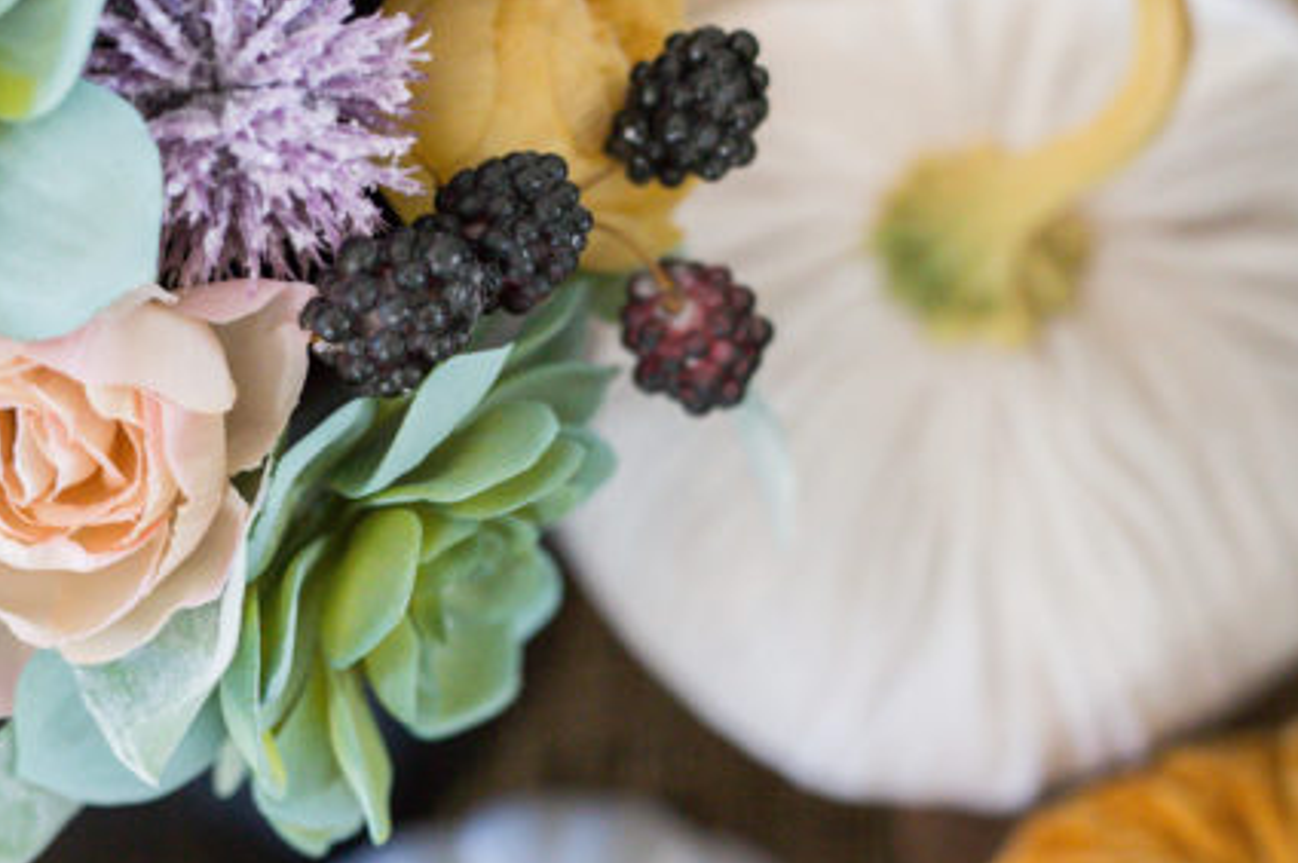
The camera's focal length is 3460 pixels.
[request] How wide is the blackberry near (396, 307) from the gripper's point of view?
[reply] 20 millimetres.
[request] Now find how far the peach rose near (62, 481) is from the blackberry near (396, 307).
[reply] 42 millimetres.
